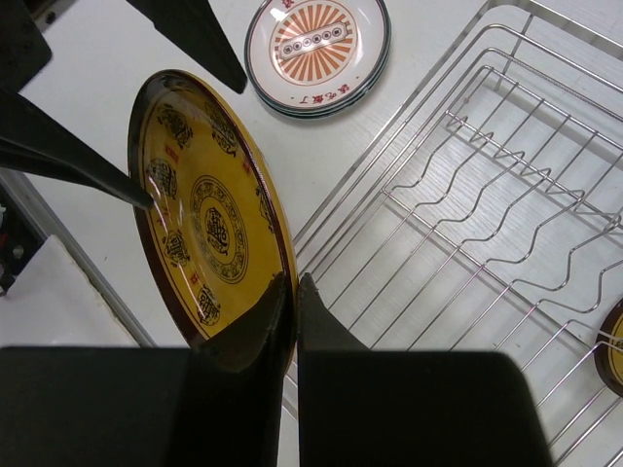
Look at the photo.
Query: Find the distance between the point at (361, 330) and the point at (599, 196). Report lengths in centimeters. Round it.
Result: 28 centimeters or so.
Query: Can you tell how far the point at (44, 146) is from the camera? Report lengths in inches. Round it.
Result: 6 inches.
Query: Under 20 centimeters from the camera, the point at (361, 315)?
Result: nope
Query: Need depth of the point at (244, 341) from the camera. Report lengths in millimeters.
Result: Somewhere near 82 millimeters.
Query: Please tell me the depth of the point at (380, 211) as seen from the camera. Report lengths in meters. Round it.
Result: Close to 0.44 meters.
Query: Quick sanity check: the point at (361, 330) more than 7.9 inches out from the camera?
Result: yep
